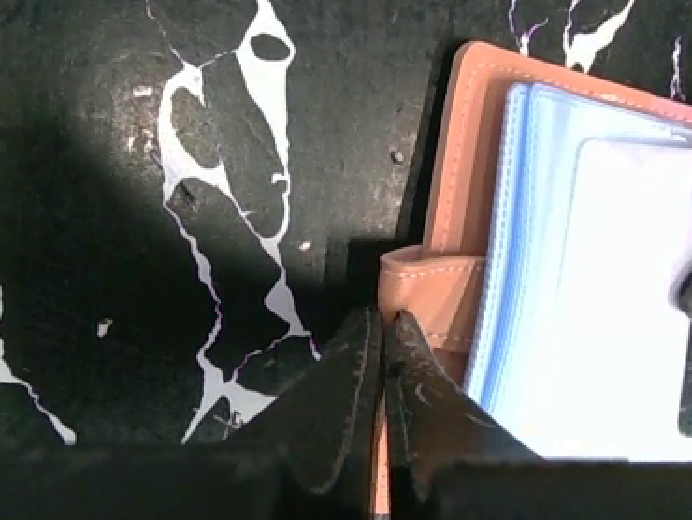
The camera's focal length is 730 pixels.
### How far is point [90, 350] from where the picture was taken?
12.9 cm

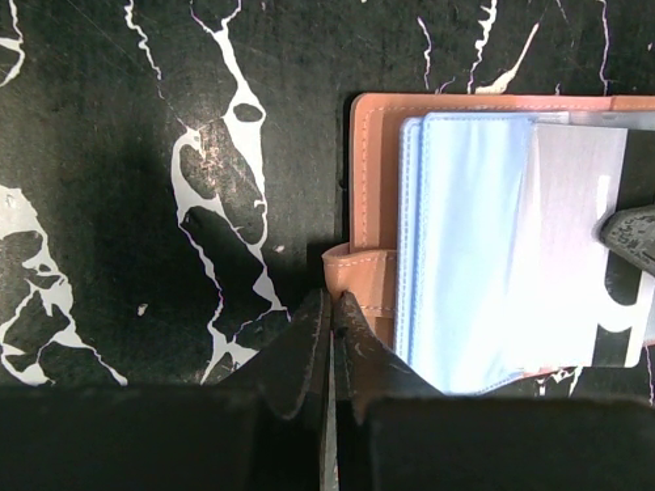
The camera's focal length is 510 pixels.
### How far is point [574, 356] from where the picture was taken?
18.8 cm

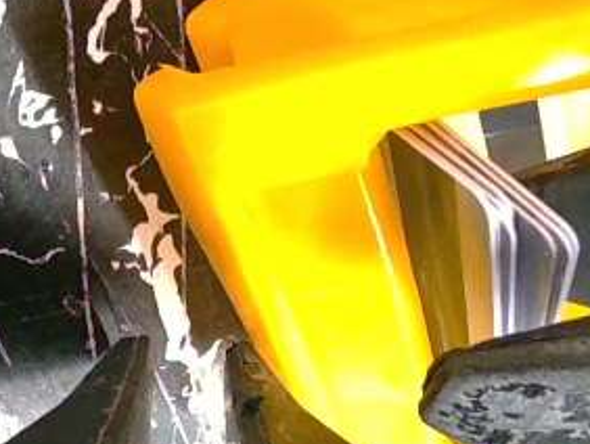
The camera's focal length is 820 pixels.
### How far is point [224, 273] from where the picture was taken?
12.5 cm

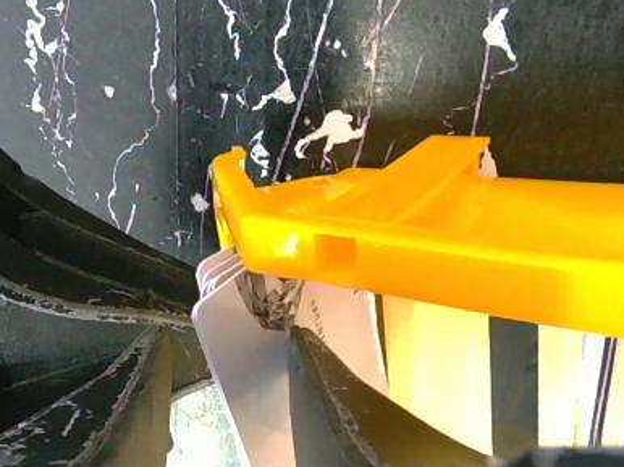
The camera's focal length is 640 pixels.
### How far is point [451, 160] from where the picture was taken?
14.0 cm

